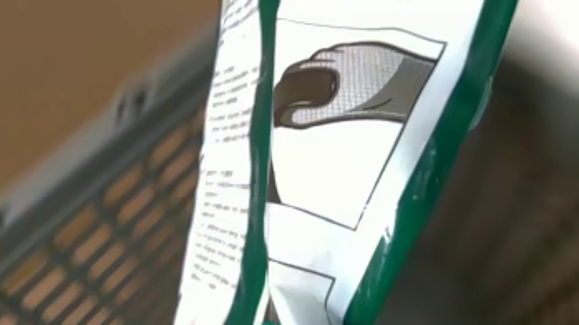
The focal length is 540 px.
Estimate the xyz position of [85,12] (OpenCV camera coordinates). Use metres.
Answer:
(-0.180, -0.133, 0.484)

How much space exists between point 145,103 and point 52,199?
2.68 inches

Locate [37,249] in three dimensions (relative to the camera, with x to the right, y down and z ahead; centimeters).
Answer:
(-13.1, 4.6, 28.3)

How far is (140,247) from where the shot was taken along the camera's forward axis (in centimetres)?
34.8

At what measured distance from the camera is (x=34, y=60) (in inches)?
18.45

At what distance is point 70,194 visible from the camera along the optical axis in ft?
0.91

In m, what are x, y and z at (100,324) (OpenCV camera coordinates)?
(-0.127, 0.109, 0.362)

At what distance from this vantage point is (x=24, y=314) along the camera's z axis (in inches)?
11.84

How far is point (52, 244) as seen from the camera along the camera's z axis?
0.29 m

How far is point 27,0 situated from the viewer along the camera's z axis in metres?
0.46

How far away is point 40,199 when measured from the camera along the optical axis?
267 mm

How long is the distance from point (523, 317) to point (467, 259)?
64 millimetres

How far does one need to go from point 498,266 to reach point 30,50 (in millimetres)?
437

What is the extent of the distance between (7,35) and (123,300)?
248 millimetres

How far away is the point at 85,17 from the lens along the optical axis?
19.09 inches

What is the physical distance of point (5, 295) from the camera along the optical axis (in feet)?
0.93
